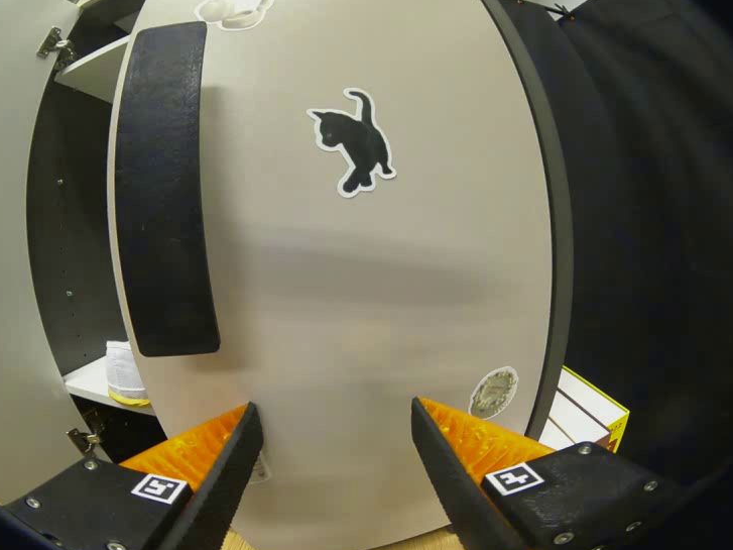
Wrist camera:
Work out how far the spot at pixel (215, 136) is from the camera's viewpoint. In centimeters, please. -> Roughly 13.9 cm.
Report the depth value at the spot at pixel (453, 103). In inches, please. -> About 6.4 in from the camera.
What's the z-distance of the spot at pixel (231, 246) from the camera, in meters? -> The camera is 0.149 m from the spot at pixel (231, 246).
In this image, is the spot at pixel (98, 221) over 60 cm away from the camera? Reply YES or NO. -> NO
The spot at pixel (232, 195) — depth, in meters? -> I'd say 0.146 m.
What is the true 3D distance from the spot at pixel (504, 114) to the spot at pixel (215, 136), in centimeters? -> It comes to 17.6 cm.
